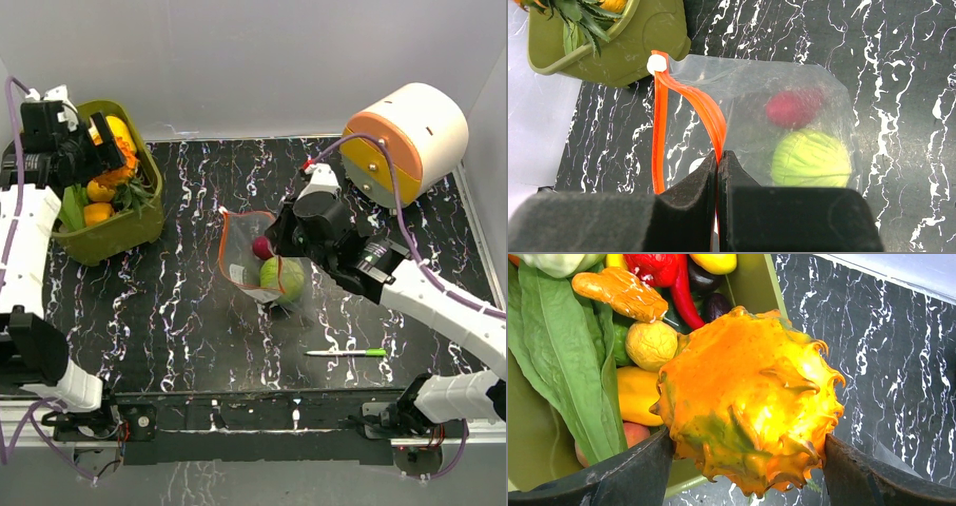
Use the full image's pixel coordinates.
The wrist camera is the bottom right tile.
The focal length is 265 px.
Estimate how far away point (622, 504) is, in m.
0.09
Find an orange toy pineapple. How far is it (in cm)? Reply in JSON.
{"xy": [750, 394], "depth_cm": 10.9}
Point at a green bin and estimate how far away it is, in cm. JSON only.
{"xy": [756, 297], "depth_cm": 30.9}
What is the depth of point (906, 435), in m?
0.53
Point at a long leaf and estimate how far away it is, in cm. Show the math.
Position in the image: (563, 357)
Opposite edges: (517, 362), (612, 352)
Size in the image = sqrt((612 - 517)^2 + (362 - 352)^2) = 96 px
Physical size: about 8.9 cm
Depth = focal length * physical size / size in the image = 265 * 8.9 / 96 = 24.6 cm
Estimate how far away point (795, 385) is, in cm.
11.1
